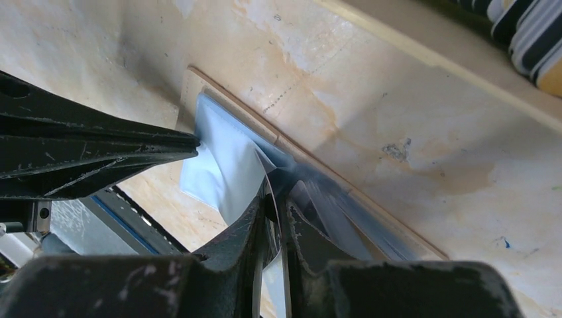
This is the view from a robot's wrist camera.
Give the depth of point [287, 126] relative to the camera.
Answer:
5.3 inches
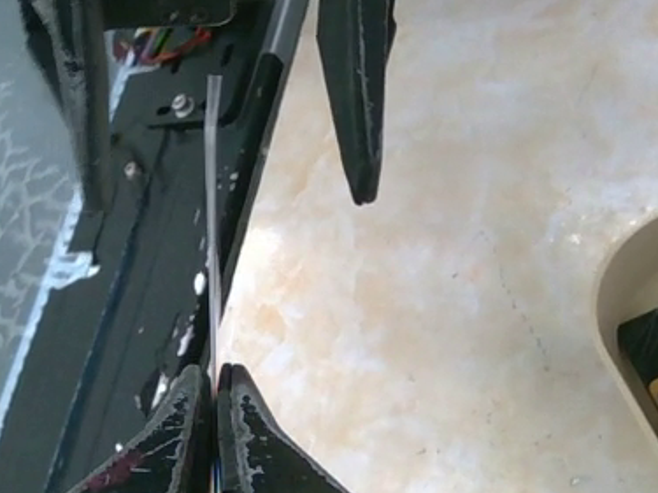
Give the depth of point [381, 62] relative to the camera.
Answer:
6.6 inches
